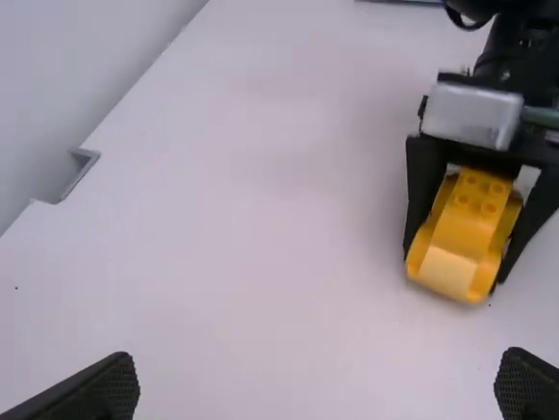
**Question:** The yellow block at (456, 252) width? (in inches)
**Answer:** 2.0 in

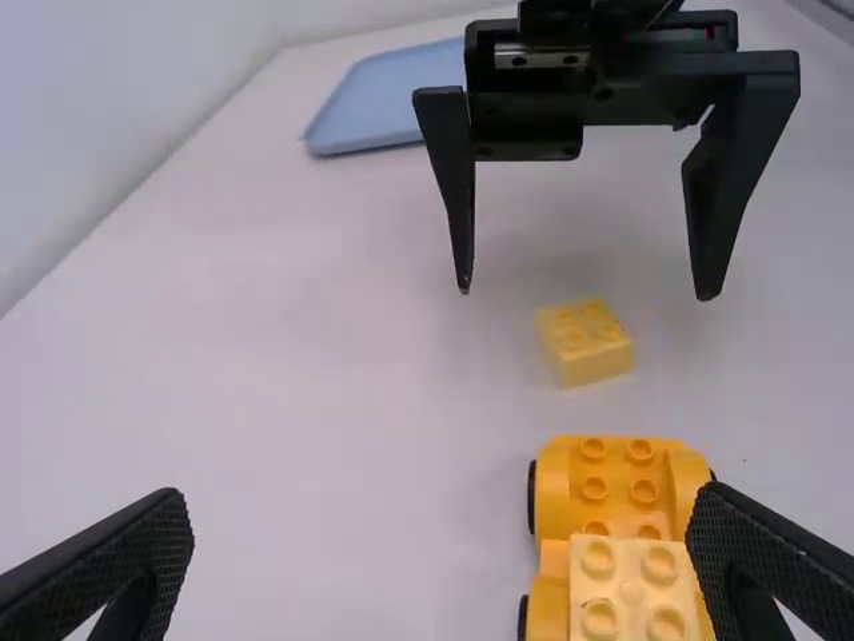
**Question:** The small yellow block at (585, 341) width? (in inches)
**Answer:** 1.4 in

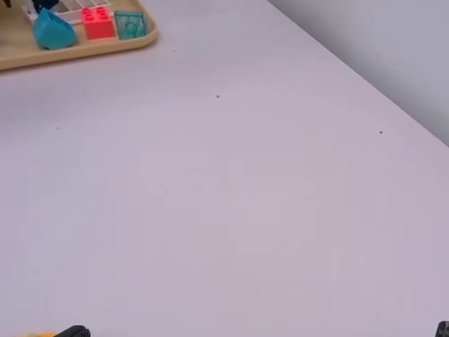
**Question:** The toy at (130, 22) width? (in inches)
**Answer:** 1.3 in

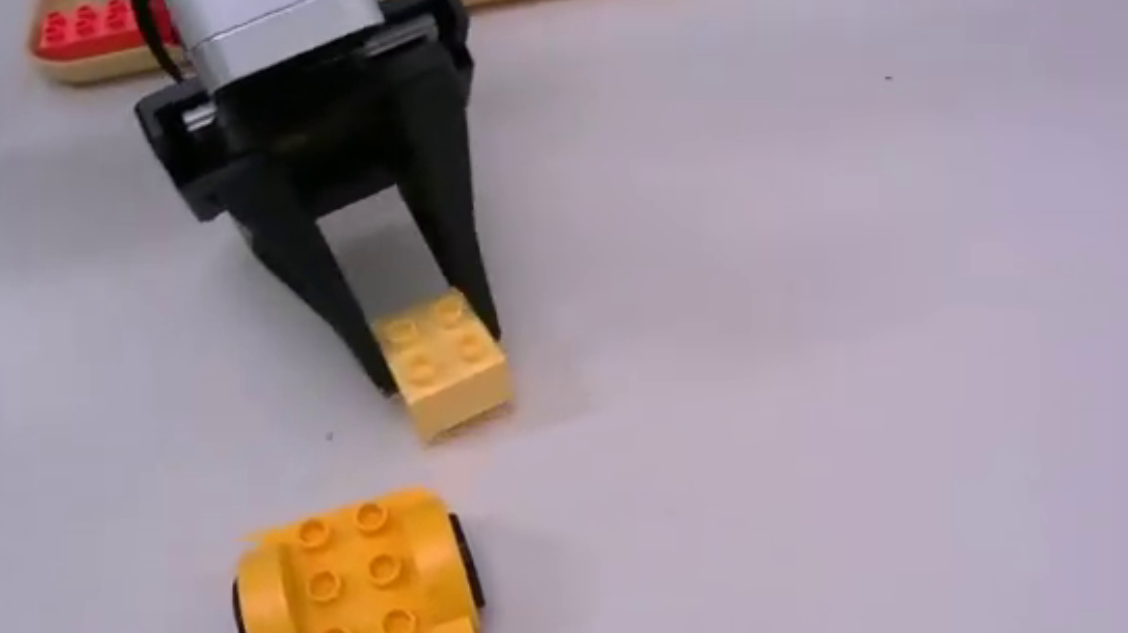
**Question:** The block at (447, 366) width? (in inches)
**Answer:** 1.2 in

